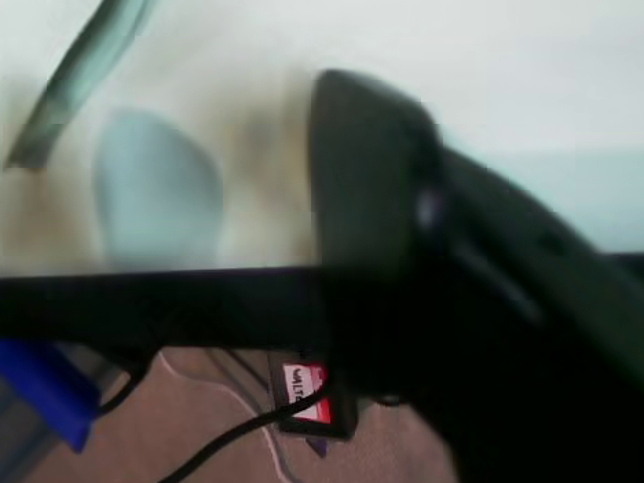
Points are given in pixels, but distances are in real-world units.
How far is it from the spot at pixel (141, 273) over to the spot at pixel (125, 128)?
0.036 meters
What's the 3D distance the spot at pixel (171, 76) to the spot at pixel (577, 187)?
0.082 meters
How much distance separates the camera from the spot at pixel (125, 128)?
0.167 meters
Work out how far the spot at pixel (143, 242) is from the camera's viewpoint.
0.177 meters
How far off is the spot at pixel (171, 76) from whoever took this picture?
0.161 meters
In three-dimensional space, how far apart are the spot at pixel (4, 128) and the spot at pixel (559, 69)?
0.120 meters
